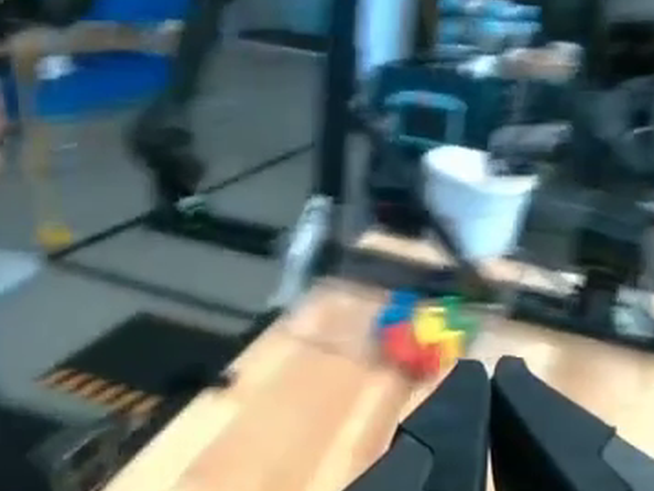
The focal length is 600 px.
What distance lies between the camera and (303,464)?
1.620 ft

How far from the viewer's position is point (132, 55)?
419.5 centimetres

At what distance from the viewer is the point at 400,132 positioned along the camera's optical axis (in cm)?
274.2

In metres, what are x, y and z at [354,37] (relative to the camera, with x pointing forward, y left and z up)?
(0.675, -0.033, 0.230)

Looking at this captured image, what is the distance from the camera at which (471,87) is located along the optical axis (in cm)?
258.7

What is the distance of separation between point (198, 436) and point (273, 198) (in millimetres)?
2800

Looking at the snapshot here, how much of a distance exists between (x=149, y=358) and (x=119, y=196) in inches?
110.92

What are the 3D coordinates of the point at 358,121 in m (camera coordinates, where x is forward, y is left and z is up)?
(0.718, -0.040, 0.146)

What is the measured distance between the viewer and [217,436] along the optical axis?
0.520 metres

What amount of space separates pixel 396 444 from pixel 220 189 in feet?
11.022

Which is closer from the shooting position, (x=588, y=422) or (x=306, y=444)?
(x=588, y=422)

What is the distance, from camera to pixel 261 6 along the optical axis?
16.419 ft

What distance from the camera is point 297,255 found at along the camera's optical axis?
740 millimetres

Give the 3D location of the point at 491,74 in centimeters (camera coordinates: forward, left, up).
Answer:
(255.7, -72.4, 75.1)

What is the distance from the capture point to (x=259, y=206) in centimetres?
318.4

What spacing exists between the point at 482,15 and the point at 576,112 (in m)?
2.501

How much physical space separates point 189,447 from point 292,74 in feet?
17.130

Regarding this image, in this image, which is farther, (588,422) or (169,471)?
(169,471)

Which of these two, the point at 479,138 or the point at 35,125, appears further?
the point at 35,125

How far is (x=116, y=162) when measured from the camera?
3.784 metres

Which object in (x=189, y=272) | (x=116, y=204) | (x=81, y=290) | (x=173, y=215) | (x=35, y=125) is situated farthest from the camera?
(x=35, y=125)

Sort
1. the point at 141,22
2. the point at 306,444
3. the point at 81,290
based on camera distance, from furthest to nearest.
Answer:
1. the point at 141,22
2. the point at 81,290
3. the point at 306,444

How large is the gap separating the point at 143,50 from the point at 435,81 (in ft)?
7.890
